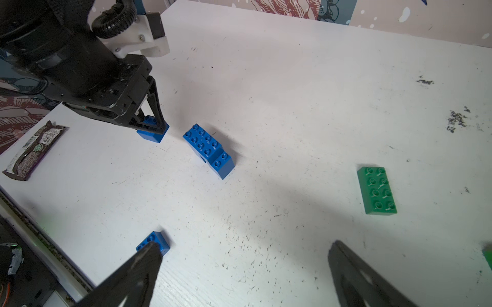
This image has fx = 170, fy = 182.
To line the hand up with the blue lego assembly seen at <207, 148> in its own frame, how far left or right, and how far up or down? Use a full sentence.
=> In the gripper frame, pointing the fingers straight at the blue lego assembly seen at <207, 148> calls for a shift of 0.059 m to the left and 0.028 m down.
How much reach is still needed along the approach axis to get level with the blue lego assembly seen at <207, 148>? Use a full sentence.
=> The approach depth from the fingertips to the blue lego assembly seen at <207, 148> is about 0.178 m.
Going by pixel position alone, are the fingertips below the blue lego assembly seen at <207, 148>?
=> Yes.
